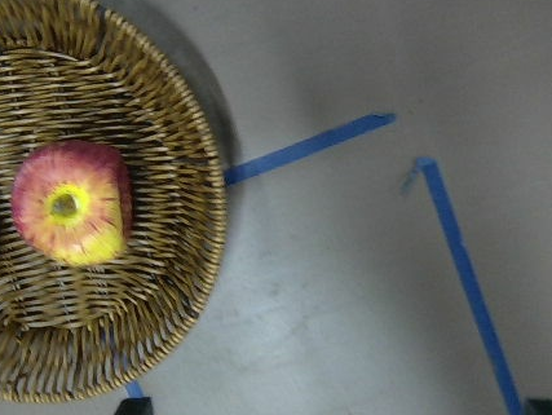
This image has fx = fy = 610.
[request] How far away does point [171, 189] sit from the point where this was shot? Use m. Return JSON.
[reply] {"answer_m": 0.375}
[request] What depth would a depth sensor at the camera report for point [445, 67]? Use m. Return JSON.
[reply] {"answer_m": 0.358}
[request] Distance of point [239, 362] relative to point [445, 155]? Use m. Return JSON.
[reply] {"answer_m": 0.190}
